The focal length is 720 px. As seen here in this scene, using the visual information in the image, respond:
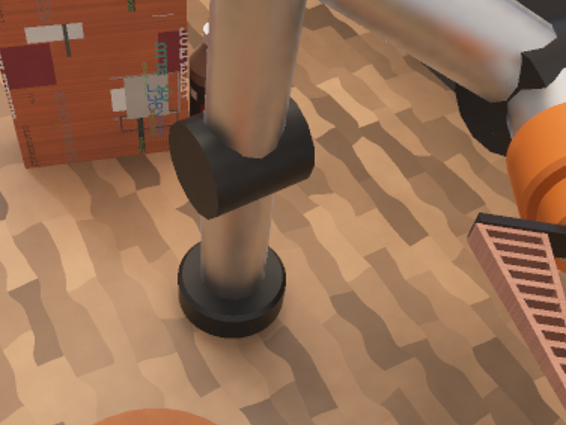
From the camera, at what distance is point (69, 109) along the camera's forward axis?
2.303 feet

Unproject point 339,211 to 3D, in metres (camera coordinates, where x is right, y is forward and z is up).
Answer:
(0.058, 0.747, 0.001)

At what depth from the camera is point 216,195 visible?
0.49 meters

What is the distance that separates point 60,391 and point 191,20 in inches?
21.39

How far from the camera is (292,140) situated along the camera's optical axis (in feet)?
1.66

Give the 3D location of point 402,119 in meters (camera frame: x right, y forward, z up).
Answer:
(0.139, 0.851, 0.108)

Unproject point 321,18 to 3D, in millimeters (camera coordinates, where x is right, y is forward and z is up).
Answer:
(51, 972, 259)

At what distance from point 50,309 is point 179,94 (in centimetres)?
25.0

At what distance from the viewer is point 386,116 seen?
852 mm

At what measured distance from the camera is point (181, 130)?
498mm

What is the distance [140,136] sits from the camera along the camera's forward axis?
754mm

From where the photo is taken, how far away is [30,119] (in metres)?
0.70

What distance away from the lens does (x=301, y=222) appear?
73.2cm

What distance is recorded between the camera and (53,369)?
597 mm
